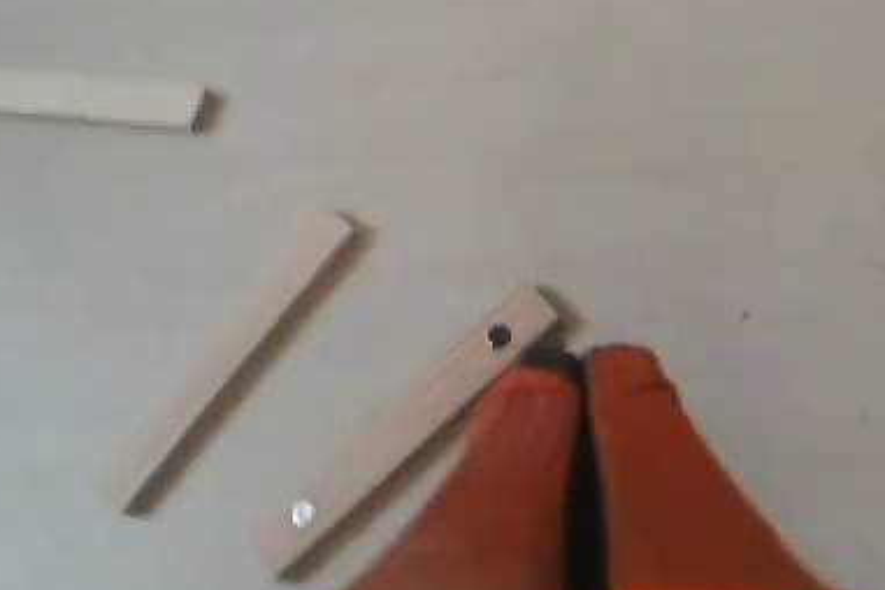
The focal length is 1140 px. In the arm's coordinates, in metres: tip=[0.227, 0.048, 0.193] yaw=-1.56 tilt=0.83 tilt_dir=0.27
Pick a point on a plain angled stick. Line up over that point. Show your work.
Plain angled stick: pixel (235, 363)
Going straight down, the gripper lands at: (781, 576)
Gap right in the picture ~ -0.170 m
Gap up in the picture ~ 0.064 m
Picture right, in the arm's axes = (cos(yaw), sin(yaw)) = (cos(-1.56), sin(-1.56)) = (0.011, -1.000)
Picture up, in the arm's axes = (-sin(yaw), cos(yaw)) = (1.000, 0.011)
Move = gap right * picture right + gap up * picture up = -0.170 * (0.011, -1.000) + 0.064 * (1.000, 0.011) = (0.062, 0.171) m
New position = tip + move = (0.227, 0.048) + (0.062, 0.171) = (0.289, 0.219) m
Distance to move = sqrt(0.062**2 + 0.171**2) = 0.182 m
Already lined up (within 0.02 m)? 0.182 >= 0.02, so no
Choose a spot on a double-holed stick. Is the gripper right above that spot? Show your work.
Double-holed stick: pixel (409, 430)
Going straight down, the gripper lands at: (781, 576)
Gap right in the picture ~ -0.108 m
Gap up in the picture ~ 0.040 m
Picture right, in the arm's axes = (cos(yaw), sin(yaw)) = (cos(-1.56), sin(-1.56)) = (0.011, -1.000)
Picture up, in the arm's axes = (-sin(yaw), cos(yaw)) = (1.000, 0.011)
Move = gap right * picture right + gap up * picture up = -0.108 * (0.011, -1.000) + 0.040 * (1.000, 0.011) = (0.039, 0.108) m
New position = tip + move = (0.227, 0.048) + (0.039, 0.108) = (0.266, 0.156) m
Distance to move = sqrt(0.039**2 + 0.108**2) = 0.115 m
Lined up (within 0.02 m)? 0.115 >= 0.02, so no
